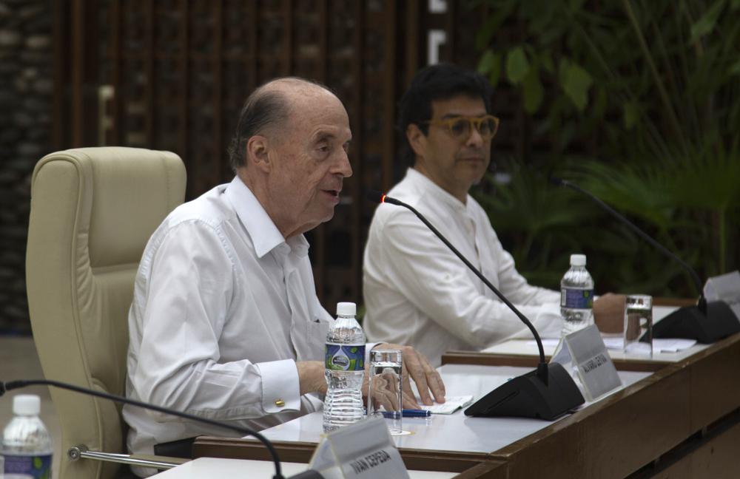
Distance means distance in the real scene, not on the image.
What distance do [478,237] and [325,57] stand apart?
14.0 ft

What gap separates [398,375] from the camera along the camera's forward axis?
398cm

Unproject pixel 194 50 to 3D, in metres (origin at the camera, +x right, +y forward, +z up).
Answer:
(-0.88, 11.60, 0.95)

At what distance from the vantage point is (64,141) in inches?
486

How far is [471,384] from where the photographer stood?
4.75 m

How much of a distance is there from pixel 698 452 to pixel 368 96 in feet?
20.2

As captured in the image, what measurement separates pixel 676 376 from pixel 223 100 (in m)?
6.79

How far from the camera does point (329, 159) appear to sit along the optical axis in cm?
470

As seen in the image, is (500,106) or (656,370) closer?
(656,370)

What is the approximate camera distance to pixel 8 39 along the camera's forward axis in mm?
14906

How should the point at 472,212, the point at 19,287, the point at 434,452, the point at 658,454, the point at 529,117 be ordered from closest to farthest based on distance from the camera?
the point at 434,452 → the point at 658,454 → the point at 472,212 → the point at 529,117 → the point at 19,287

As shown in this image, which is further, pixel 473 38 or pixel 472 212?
pixel 473 38

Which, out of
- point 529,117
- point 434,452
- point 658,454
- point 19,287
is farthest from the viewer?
point 19,287

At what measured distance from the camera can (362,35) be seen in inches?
438

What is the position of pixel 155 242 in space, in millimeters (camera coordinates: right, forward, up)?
(-413, 4426, -5)

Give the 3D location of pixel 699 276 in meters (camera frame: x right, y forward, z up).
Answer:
(1.40, 9.74, -0.16)

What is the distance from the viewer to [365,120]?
1130cm

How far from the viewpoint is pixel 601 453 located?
4.19 m

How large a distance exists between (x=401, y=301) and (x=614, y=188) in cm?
249

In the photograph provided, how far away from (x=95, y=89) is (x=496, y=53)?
123 inches

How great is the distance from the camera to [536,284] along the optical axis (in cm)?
974

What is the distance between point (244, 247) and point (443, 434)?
0.93m

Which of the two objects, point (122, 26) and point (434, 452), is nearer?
point (434, 452)
